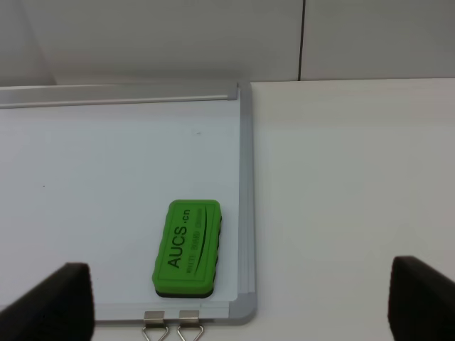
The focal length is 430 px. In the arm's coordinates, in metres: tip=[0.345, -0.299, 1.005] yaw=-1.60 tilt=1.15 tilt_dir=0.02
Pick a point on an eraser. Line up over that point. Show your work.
Eraser: at (186, 247)
Going straight down, the gripper lands: below the image
Offset right in the image ≈ -0.057 m
Offset up in the image ≈ 0.174 m
Image right, in the arm's axes = (cos(yaw), sin(yaw)) = (cos(-1.60), sin(-1.60)) = (-0.029, -1.000)
Image up, in the arm's axes = (-sin(yaw), cos(yaw)) = (1.000, -0.029)
Move = offset right * image right + offset up * image up = -0.057 * (-0.029, -1.000) + 0.174 * (1.000, -0.029) = (0.176, 0.052) m
Target = tip + move = (0.345, -0.299) + (0.176, 0.052) = (0.521, -0.247) m
Length of the move = sqrt(0.176^2 + 0.052^2) = 0.184 m
Lined up before moving (within 0.02 m)? 0.184 >= 0.02, so no
